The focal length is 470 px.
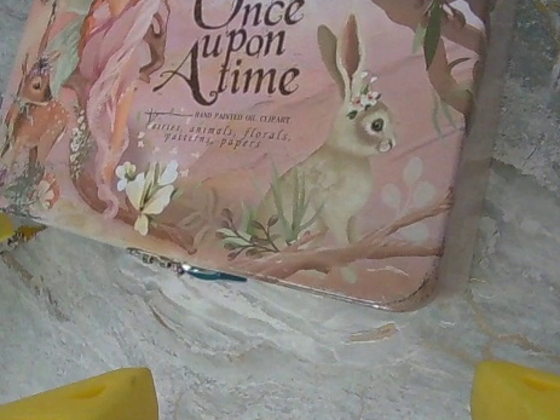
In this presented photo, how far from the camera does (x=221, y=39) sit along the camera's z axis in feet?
0.645

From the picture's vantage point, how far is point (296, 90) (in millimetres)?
173

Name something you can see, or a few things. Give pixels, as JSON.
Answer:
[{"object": "padlock", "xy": [205, 272]}]

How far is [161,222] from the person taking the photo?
19.4cm

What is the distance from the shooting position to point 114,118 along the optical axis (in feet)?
0.724

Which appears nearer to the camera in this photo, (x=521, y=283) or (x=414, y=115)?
(x=414, y=115)

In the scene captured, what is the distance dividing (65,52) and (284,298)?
16.9 centimetres

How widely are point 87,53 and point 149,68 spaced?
4.3cm

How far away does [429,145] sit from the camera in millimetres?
144

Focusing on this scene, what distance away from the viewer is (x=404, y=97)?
5.95 inches

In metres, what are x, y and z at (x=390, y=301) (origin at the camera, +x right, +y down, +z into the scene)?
(0.034, 0.028, 0.142)

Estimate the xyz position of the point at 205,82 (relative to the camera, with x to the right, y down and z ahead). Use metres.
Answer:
(-0.031, -0.052, 0.197)

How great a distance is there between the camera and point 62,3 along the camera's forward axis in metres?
0.253

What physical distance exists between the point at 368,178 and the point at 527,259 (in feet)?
0.321

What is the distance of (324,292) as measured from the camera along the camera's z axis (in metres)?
0.154

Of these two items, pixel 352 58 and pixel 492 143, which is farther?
pixel 492 143

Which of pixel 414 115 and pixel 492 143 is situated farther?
pixel 492 143

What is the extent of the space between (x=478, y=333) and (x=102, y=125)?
0.196m
